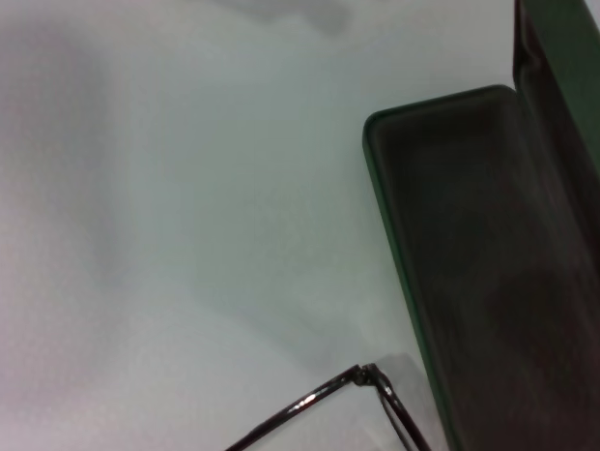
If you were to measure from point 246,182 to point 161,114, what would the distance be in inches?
2.02

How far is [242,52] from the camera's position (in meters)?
0.276

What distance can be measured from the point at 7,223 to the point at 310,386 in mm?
145

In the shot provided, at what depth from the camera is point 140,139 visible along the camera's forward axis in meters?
0.263

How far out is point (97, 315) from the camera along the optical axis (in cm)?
23.9

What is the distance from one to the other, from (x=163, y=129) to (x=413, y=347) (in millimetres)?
144

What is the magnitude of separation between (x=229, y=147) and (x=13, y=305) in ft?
0.362

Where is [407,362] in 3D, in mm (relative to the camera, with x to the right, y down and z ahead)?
(42, 54, 231)

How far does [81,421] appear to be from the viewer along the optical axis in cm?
22.7

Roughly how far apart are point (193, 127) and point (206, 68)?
0.101 feet

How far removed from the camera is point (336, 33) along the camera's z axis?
0.278 m

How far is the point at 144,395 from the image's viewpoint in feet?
0.753

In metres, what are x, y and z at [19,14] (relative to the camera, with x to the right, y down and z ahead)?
(-0.135, -0.102, 0.286)

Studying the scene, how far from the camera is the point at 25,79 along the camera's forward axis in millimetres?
274

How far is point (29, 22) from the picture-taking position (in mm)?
284

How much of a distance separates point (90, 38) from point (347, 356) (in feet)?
0.621

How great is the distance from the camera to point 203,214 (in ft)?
0.823

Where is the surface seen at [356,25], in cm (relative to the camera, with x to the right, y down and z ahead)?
(2.7, -9.5, 27.9)
